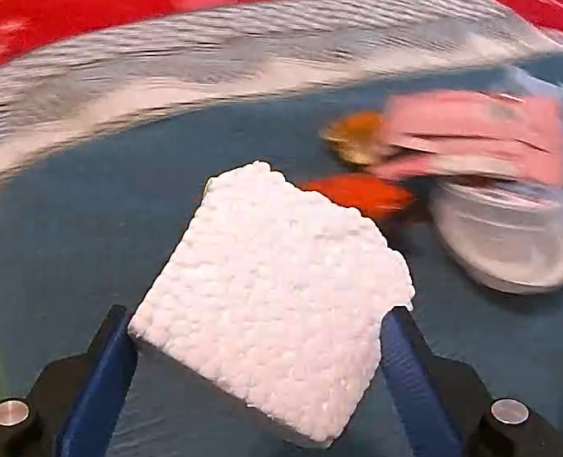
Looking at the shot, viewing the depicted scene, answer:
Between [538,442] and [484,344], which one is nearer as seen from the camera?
[538,442]

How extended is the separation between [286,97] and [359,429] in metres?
0.272

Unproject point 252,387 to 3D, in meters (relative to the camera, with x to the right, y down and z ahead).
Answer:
(-0.006, 0.036, 0.110)

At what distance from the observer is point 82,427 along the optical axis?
0.254ft

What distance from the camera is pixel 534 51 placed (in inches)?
20.38

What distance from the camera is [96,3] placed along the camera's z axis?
1.692ft

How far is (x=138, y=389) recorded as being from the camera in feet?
0.758

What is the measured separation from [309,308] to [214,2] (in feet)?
1.577

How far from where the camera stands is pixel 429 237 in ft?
1.005

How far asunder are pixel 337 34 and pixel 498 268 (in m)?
0.319

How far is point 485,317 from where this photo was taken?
10.46 inches

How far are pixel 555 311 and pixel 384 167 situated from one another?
14.4 cm

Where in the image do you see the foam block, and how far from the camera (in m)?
(274, 295), 0.121 m

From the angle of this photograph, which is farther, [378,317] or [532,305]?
[532,305]

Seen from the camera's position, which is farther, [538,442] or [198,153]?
[198,153]

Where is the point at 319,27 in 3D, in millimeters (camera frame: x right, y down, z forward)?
(41, -209, 495)

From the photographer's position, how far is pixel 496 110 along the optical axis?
0.304m

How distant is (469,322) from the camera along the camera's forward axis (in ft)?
0.862
